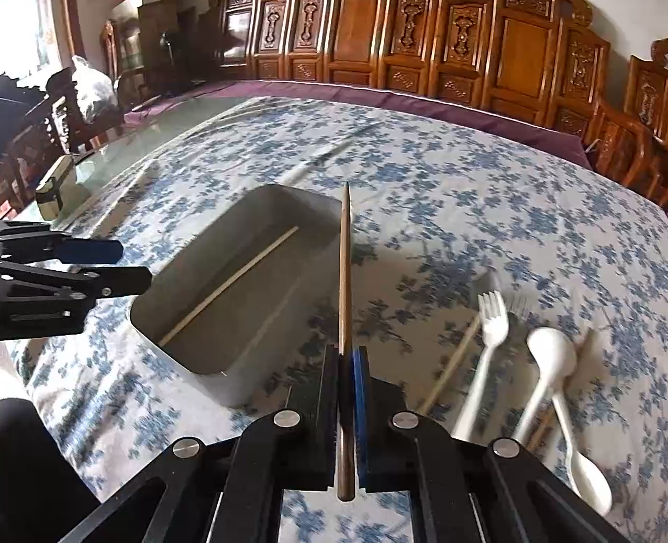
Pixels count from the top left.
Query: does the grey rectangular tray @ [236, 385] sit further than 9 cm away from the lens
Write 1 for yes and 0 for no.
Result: 1
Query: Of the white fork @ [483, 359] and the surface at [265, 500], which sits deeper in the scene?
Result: white fork @ [483, 359]
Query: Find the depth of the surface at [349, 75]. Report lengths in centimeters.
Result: 123.5
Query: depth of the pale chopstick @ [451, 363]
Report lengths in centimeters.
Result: 24.3
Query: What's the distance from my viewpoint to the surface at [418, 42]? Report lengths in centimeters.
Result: 102.7
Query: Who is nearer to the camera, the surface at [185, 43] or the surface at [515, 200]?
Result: surface at [515, 200]
